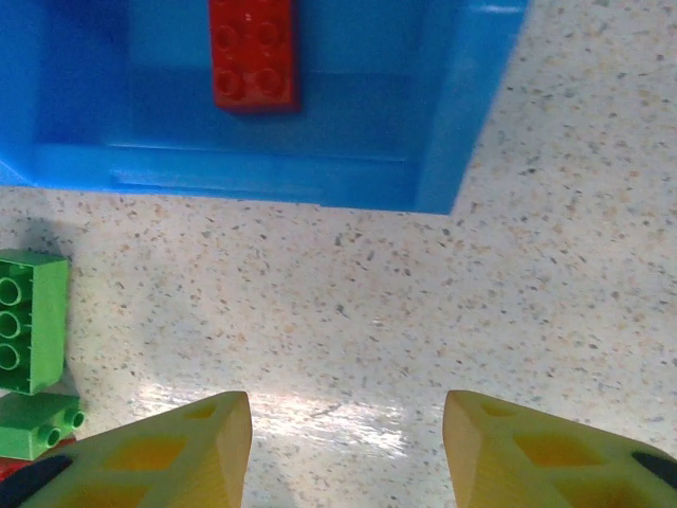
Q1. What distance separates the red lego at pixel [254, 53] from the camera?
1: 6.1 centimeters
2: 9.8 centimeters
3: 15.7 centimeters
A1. 3

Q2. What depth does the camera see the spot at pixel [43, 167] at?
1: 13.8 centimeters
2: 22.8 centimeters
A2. 1

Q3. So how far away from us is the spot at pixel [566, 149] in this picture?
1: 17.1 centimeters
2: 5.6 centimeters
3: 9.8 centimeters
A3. 1

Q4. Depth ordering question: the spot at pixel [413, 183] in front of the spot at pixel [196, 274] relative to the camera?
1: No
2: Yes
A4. 2

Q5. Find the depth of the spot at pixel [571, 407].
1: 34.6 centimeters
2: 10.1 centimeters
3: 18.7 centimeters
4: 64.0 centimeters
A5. 3

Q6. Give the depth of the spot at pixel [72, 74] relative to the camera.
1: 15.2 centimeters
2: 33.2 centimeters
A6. 1

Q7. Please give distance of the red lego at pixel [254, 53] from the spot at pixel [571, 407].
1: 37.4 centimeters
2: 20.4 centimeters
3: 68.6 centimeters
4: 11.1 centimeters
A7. 2

